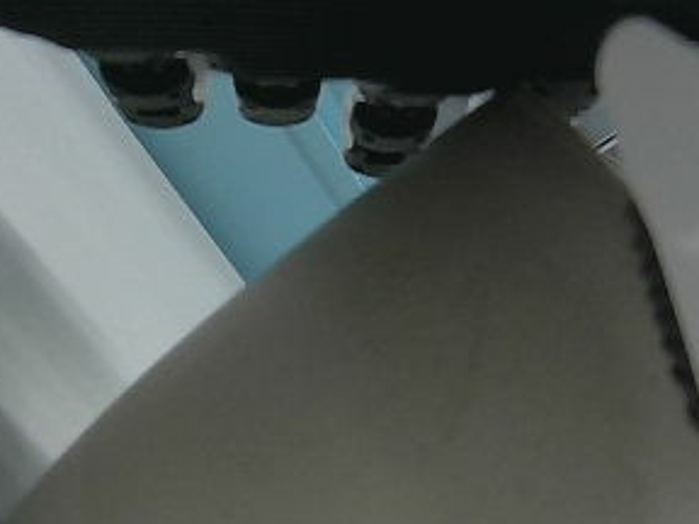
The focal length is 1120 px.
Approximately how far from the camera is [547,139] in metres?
0.119

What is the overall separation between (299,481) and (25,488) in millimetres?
95

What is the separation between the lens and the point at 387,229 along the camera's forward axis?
12.5 cm

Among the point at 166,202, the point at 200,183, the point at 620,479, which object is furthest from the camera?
the point at 200,183

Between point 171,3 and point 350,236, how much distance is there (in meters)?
0.046

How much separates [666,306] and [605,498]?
0.068 feet

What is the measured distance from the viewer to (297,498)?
123 millimetres

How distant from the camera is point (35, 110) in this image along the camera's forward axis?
404mm

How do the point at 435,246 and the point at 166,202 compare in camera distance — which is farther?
the point at 166,202

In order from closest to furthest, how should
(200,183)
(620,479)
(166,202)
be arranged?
(620,479), (166,202), (200,183)

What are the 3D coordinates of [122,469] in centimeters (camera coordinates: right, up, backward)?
(-2.8, -2.6, -13.6)

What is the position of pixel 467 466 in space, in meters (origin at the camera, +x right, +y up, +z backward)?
(0.012, -0.022, -0.118)

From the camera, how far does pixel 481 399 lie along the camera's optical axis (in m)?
0.117

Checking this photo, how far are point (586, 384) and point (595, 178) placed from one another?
0.069 feet

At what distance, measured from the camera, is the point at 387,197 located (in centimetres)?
12.9

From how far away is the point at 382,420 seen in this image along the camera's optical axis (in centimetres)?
11.9

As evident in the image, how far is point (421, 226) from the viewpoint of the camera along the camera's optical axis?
0.122 m

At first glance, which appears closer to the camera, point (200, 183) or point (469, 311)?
point (469, 311)

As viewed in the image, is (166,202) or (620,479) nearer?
(620,479)

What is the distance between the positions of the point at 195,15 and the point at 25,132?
0.298 meters

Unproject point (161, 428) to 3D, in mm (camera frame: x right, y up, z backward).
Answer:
(-23, -20, -134)

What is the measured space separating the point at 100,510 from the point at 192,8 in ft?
0.238

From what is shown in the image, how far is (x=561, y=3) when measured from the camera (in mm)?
92
